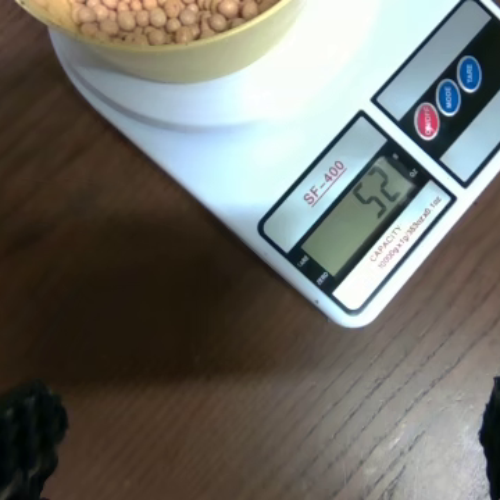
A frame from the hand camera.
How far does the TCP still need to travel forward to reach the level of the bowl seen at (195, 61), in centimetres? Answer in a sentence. The along-axis distance from the fingertips to the bowl seen at (195, 61) works out to 9.1 centimetres.
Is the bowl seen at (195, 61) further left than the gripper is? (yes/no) yes
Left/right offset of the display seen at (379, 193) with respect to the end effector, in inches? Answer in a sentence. The side offset from the fingertips to the display seen at (379, 193) works out to 1.7 inches to the right.
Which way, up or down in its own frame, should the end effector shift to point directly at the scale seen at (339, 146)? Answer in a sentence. To aim directly at the scale seen at (339, 146), the end effector must shift, in its own frame, up.
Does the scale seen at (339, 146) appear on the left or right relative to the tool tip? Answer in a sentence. The lateral correction needed for the scale seen at (339, 146) is to the right.
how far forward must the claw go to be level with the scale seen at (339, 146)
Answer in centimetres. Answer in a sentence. Measured along the approach axis, the fingertips are short of the scale seen at (339, 146) by 11.6 centimetres.
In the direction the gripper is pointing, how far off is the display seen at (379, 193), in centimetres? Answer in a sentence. Moving straight along its axis, the tool tip reaches the level of the display seen at (379, 193) after 10.8 centimetres.
